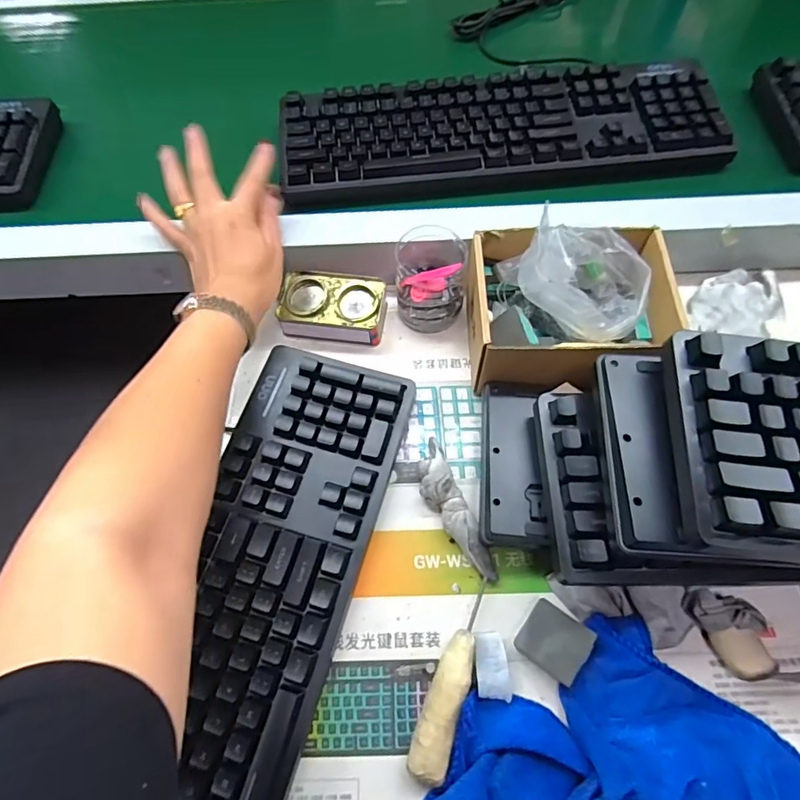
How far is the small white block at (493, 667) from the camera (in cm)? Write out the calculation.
Edge pixels: (489, 632), (495, 700)
Physical size ≈ 4.7 cm
Size in the image = √((495 − 489)² + (700 − 632)²) = 68 px
Focal length ≈ 500 px
Depth = focal length × physical size ÷ size in the image = 500 × 4.7 ÷ 68 = 34.6 cm
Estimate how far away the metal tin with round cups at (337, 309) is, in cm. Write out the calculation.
Edge pixels: (277, 300), (386, 313)
Physical size ≈ 10.5 cm
Size in the image = √((386 − 277)² + (313 − 300)²) = 110 px
Depth = focal length × physical size ÷ size in the image = 500 × 10.5 ÷ 110 = 47.7 cm
